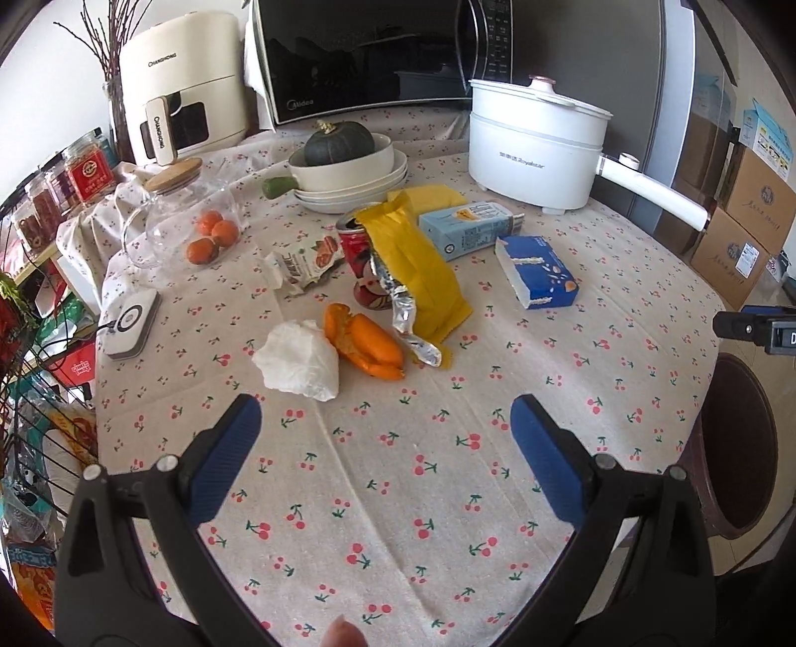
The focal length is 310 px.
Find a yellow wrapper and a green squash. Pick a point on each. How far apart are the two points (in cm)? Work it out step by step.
Yellow wrapper: at (410, 257), depth ≈ 21.2 cm
Green squash: at (347, 140), depth ≈ 35.4 cm
Gap across the image ≈ 19.9 cm
Depth gap = 35.4 - 21.2 = 14.2 cm
Straight-line distance = √(gap across the image² + depth gap²) = √(19.9² + 14.2²) = 24.4 cm
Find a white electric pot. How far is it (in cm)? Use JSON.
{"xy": [535, 140], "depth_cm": 32.0}
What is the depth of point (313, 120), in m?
0.433
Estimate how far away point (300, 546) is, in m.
0.143
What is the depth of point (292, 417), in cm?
20.7
